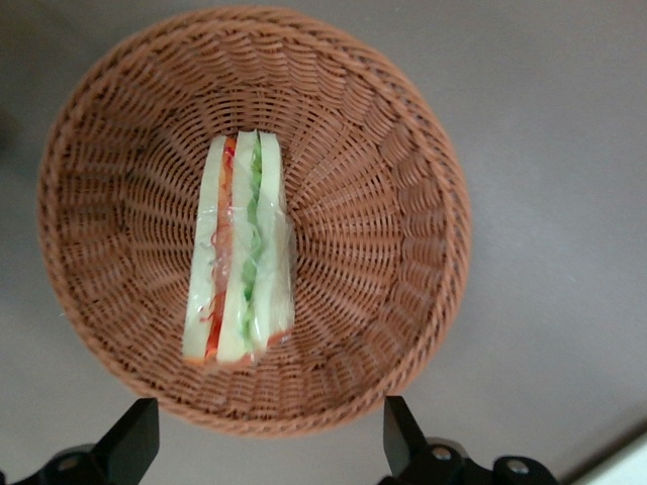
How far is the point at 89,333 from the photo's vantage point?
0.29 meters

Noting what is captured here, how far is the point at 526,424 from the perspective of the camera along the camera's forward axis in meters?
0.34

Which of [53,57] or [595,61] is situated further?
[53,57]

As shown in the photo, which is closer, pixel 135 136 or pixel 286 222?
pixel 286 222

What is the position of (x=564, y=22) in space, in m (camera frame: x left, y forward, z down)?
(-0.159, 0.261, -0.150)

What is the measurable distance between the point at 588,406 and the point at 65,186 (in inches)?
17.38

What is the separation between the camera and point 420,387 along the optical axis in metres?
0.34

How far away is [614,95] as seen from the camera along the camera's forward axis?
26.9 centimetres

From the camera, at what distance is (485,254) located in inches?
11.96

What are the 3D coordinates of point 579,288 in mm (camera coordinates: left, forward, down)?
(-198, 305, 32)

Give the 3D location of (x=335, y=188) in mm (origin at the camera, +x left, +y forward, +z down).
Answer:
(-6, 283, -43)

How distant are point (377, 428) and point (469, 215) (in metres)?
0.22

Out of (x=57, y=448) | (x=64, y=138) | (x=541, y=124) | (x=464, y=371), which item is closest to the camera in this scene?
(x=64, y=138)

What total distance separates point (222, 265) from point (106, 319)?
14.4 centimetres

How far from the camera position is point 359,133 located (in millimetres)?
275

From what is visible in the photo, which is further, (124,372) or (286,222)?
(124,372)

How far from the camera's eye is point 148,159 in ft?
0.96

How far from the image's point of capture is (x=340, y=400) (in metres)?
0.29

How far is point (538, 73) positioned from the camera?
0.27 meters

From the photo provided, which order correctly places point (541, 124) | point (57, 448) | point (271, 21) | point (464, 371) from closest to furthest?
point (271, 21) → point (541, 124) → point (464, 371) → point (57, 448)

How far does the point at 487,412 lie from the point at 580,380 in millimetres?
80

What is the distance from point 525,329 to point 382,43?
24.6 centimetres

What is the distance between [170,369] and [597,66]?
38.2 cm
